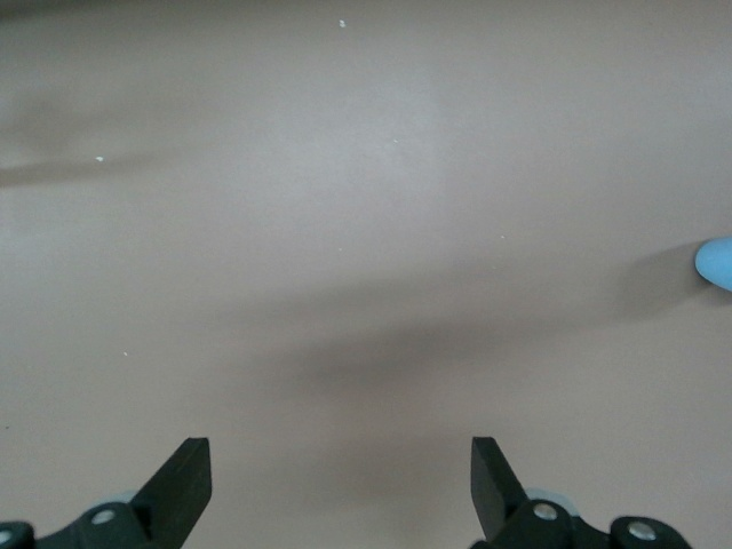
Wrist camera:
Depth estimate for the spot at (2,288), please.
Answer: about 57.3 cm
Estimate how far from the lens the spot at (666,164) is.
Answer: about 54.4 cm
Depth to the spot at (263,277), please.
Answer: about 57.1 cm
How far away does the spot at (124,374) sit from the point where this was shot?
Answer: about 59.5 cm
How far away from the viewer does the spot at (249,515) sit?
Answer: about 63.5 cm
Please tell me the depth of the spot at (134,178) as seen from the camera.
Answer: about 54.8 cm
Estimate the camera's range to the spot at (233,493).
Answer: about 62.8 cm
